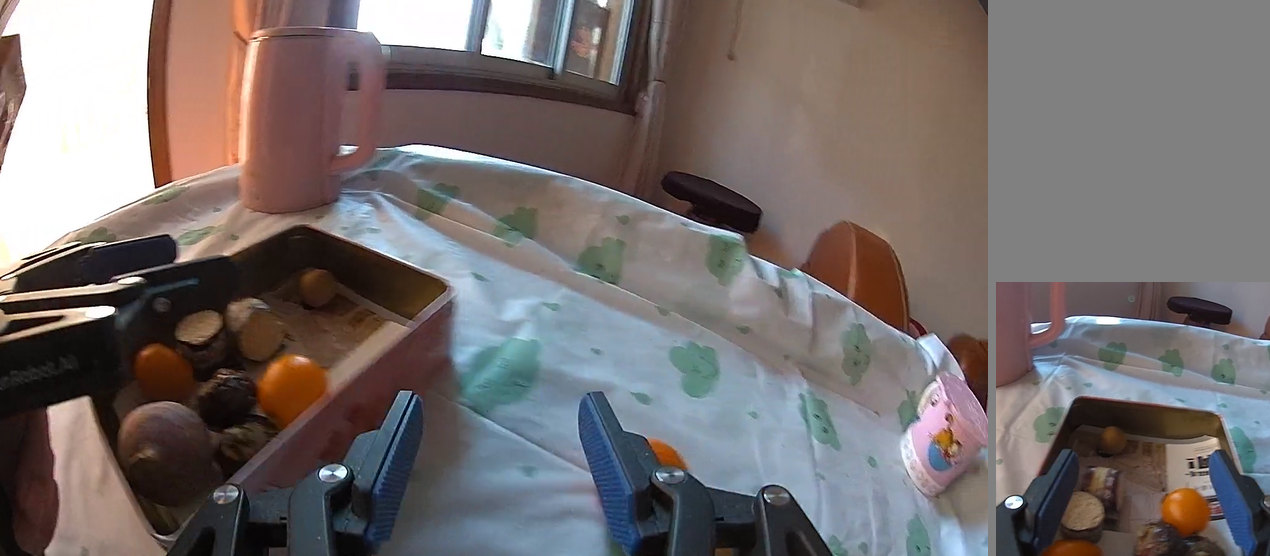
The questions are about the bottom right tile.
Q1. Ignore everything else; how wide is the small yellow-brown fruit at (1113, 438)?
A: 2.6 centimetres B: 5.2 centimetres C: 10.7 centimetres D: 1.3 centimetres
A1. A

Q2. How far does the orange at (1185, 511) lie from the point of view of this shot?
A: 63.7 centimetres B: 31.2 centimetres C: 15.3 centimetres
A2. C

